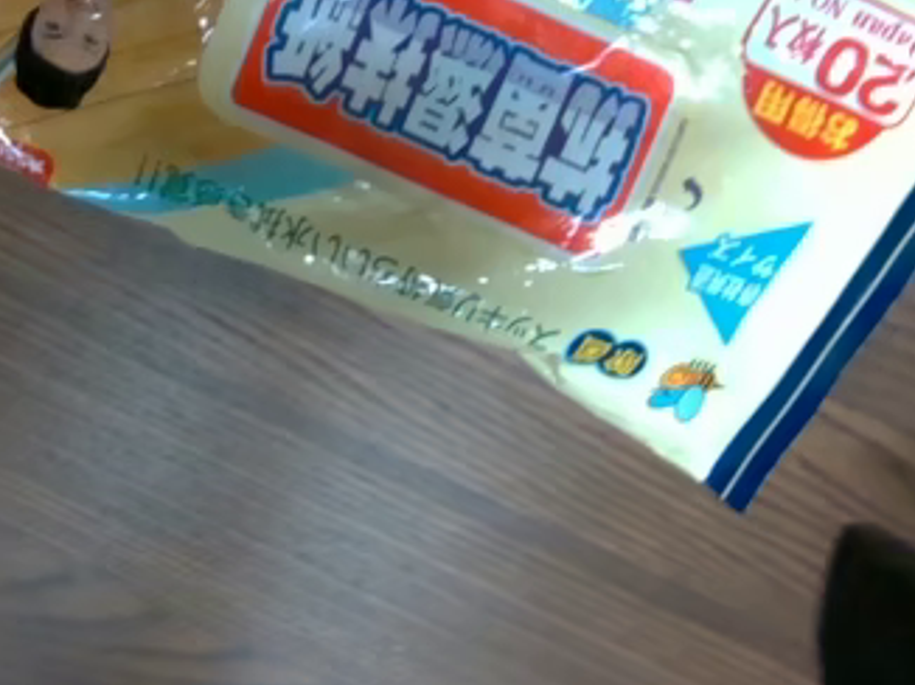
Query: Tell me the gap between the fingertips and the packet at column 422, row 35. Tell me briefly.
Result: 119 mm, roughly.
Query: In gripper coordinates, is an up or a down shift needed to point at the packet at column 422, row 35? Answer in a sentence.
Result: Shift up.
